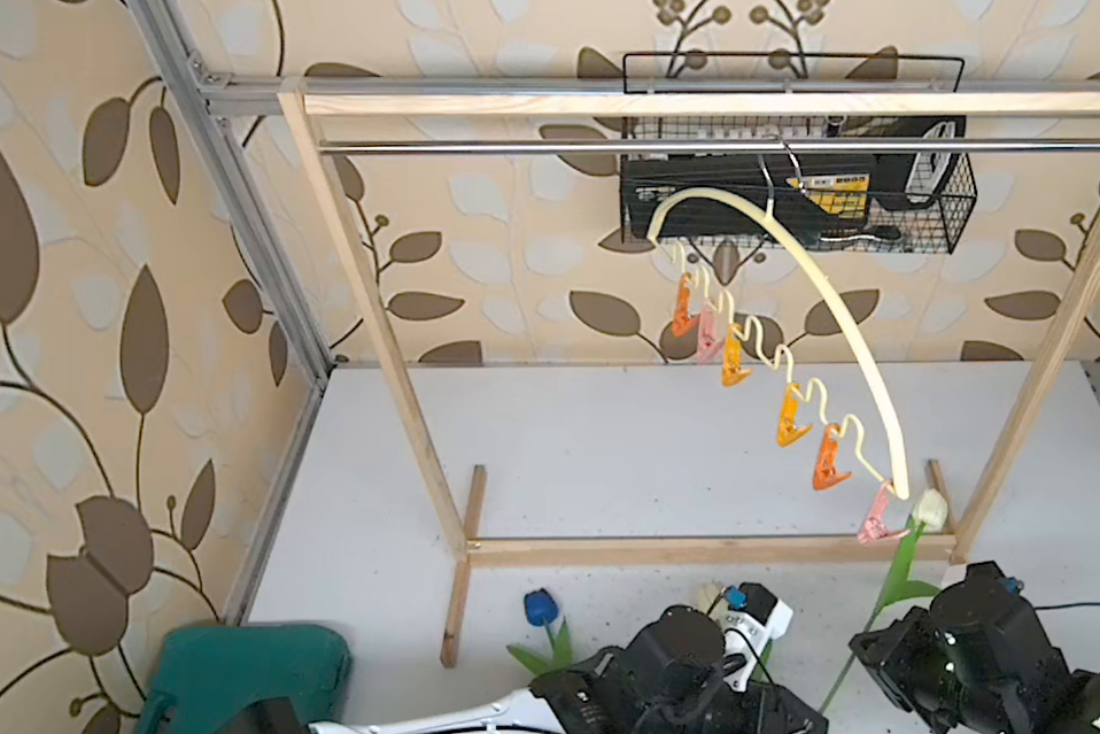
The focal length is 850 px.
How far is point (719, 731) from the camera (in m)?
0.686
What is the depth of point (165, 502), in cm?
91.7
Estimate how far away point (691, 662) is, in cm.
62.1
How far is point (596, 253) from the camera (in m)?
1.106
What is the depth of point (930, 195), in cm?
92.6
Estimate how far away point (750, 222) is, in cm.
67.0
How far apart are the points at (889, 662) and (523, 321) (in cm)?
74.0
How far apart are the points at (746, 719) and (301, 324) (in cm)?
86.4
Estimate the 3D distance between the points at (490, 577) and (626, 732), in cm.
42.2
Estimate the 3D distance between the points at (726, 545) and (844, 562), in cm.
14.8
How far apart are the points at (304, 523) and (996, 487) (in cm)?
84.1
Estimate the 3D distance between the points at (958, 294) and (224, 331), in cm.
95.6
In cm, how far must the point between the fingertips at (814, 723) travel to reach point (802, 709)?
4.6
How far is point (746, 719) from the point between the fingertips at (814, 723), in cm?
10.4
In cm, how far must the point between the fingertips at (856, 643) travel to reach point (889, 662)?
11.1
